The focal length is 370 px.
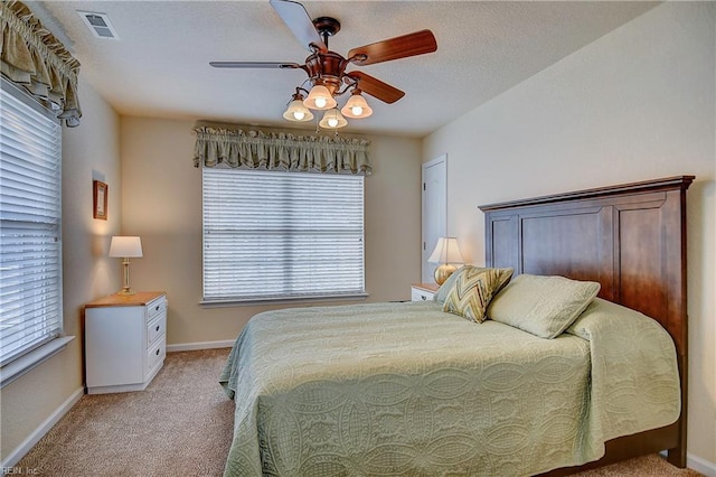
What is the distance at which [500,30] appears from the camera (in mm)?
2291

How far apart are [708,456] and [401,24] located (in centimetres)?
289

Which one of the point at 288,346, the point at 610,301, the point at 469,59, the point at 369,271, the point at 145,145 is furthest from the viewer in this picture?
the point at 369,271

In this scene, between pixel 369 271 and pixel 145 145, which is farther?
pixel 369 271

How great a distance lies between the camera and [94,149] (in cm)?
316

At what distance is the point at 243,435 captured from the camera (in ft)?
4.49

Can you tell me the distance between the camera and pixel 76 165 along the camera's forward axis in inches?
111

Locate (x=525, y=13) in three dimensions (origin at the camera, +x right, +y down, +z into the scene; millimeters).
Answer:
(965, -1294, 2119)

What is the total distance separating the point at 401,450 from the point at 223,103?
3288 millimetres

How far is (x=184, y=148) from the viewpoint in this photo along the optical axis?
13.2 ft

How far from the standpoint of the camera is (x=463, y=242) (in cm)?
389

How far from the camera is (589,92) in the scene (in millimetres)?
2498

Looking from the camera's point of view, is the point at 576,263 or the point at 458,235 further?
the point at 458,235

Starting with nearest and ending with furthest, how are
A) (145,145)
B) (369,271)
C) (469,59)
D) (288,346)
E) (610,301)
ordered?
(288,346) < (610,301) < (469,59) < (145,145) < (369,271)

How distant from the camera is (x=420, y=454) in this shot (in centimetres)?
157

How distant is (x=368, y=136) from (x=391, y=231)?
1240mm

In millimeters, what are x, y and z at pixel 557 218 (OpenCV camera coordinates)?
(1422, -139, 2615)

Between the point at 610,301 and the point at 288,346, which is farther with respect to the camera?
the point at 610,301

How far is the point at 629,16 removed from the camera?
2.16 metres

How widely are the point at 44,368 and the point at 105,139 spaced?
6.84ft

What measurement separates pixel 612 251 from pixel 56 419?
12.3 feet

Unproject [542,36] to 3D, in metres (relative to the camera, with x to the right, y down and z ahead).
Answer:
(1.18, -1.30, 2.36)

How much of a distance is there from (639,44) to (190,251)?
4196mm
